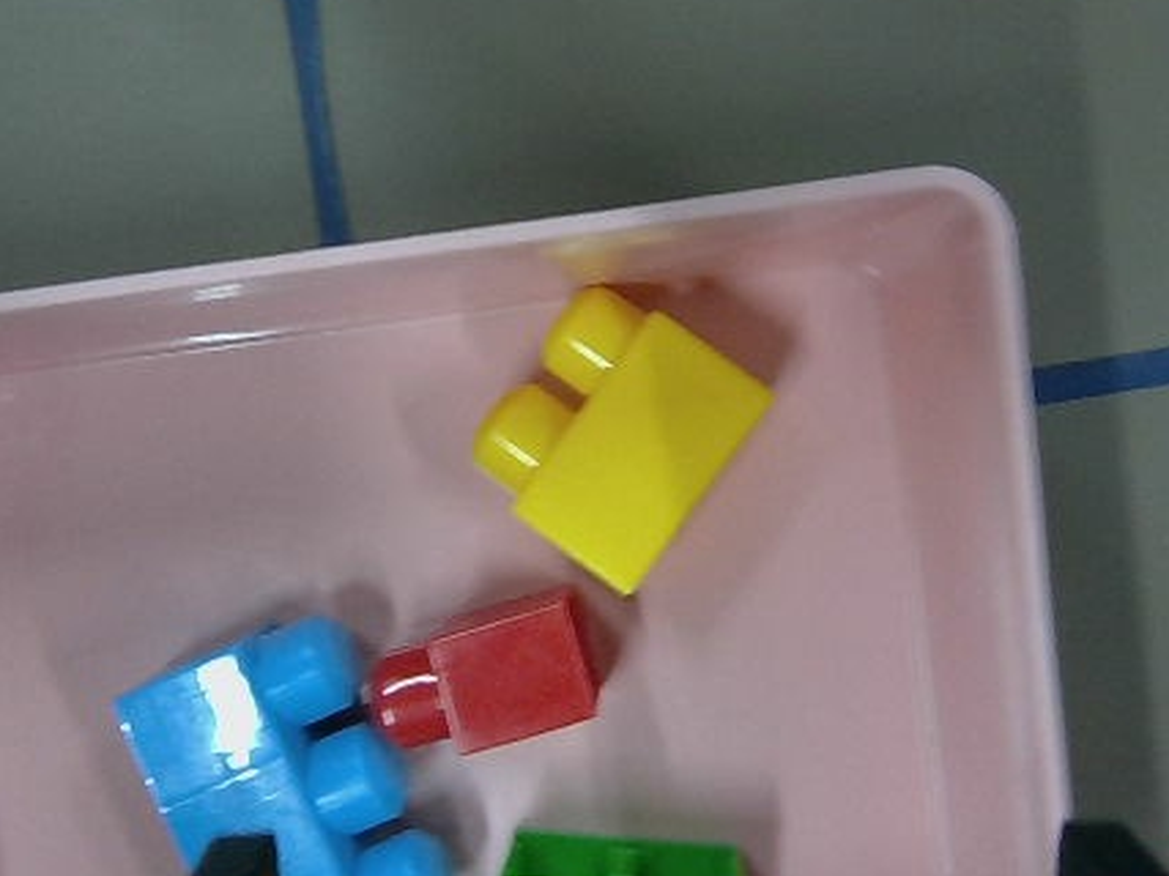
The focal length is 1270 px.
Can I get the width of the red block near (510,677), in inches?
1.3 inches
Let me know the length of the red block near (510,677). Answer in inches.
2.4 inches
